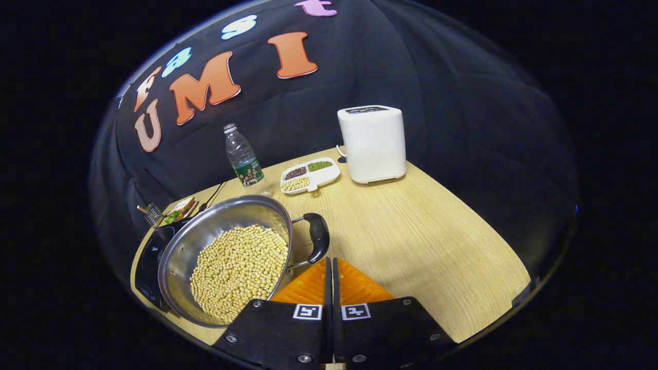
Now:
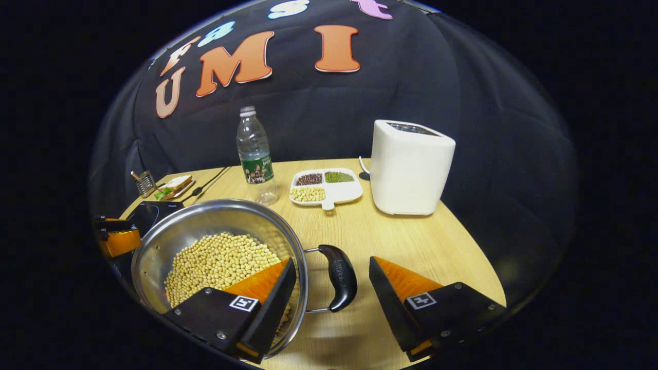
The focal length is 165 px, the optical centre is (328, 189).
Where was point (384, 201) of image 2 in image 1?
[356, 173]
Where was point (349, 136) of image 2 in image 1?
[324, 131]
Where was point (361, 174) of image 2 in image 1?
[339, 159]
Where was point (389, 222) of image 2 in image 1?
[367, 190]
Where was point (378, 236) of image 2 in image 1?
[358, 203]
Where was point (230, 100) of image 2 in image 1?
[210, 122]
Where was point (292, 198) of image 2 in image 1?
[283, 190]
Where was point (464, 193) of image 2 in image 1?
[442, 155]
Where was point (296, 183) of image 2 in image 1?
[284, 178]
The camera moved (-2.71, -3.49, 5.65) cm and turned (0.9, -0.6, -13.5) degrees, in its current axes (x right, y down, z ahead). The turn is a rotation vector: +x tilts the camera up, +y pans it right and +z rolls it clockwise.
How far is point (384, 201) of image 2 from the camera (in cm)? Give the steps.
Same point in image 1: (356, 173)
Lens distortion: small
Corrected for the turn = (356, 173) rotated by (-0.9, 0.6, 13.5) degrees = (360, 183)
Parallax in x = 360 - 384 = -24 px
Pixels from centre = 360 - 328 = 32 px
Depth = (focal length * move right - pixels from centre * move ahead) / parallax = (165 * (-2.71) - 32 * 5.65) / (-24) = (-447.15 - 180.8) / (-24) = -627.95 / (-24) = 26.2 cm
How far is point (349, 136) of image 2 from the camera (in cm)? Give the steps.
Same point in image 1: (324, 131)
Lens distortion: too large to triangulate
Depth ≈ 56.2 cm
